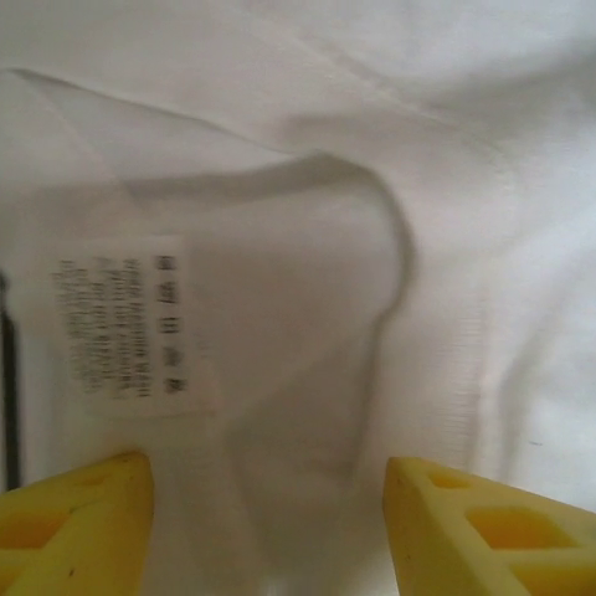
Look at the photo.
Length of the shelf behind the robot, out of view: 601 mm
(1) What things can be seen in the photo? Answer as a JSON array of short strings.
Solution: ["white fabric", "care label with printed text and symbols", "two yellow gripper fingers", "thin dark object at the left edge"]
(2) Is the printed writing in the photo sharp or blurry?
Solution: Blurry
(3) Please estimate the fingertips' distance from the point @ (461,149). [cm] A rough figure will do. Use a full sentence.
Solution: The separation between the fingertips and the point @ (461,149) measures 8 centimeters.
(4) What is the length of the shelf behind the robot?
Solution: 601 mm
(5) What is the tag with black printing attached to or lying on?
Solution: White fabric
